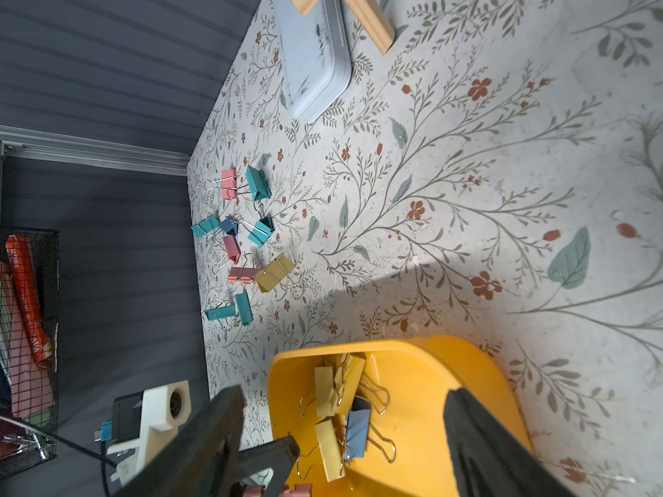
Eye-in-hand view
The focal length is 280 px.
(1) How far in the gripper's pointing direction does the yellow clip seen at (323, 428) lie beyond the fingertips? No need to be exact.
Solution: 12 centimeters
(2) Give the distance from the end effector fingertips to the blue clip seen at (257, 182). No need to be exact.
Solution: 38 centimeters
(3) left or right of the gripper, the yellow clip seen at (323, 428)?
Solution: left
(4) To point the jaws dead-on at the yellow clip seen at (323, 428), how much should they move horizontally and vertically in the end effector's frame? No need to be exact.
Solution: left 3 centimeters and down 21 centimeters
